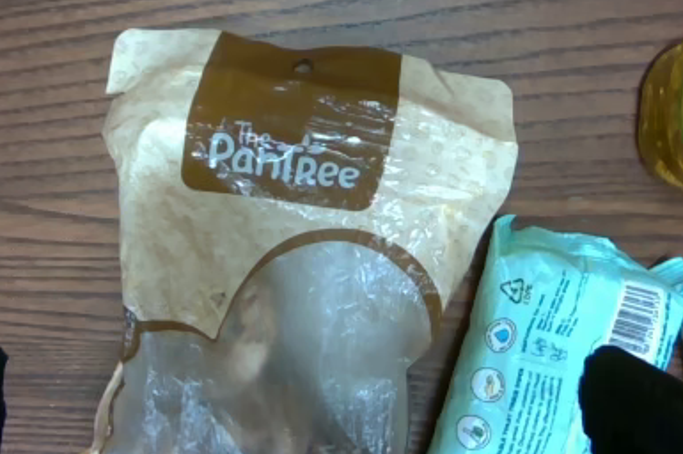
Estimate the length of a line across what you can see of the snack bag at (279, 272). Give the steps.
True size ≈ 11.9 cm
Edges: (122, 254), (449, 293)
Apparent size = sqrt((449 - 122)^2 + (293 - 254)^2) = 329 px
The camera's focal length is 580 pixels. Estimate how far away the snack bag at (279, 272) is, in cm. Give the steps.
Depth = focal length * true size / apparent size = 580 * 11.9 / 329 = 21.0 cm
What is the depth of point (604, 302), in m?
0.212
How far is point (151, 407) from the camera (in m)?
0.186
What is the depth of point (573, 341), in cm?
21.3
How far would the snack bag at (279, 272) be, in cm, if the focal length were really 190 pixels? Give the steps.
Depth = focal length * true size / apparent size = 190 * 11.9 / 329 = 6.9 cm
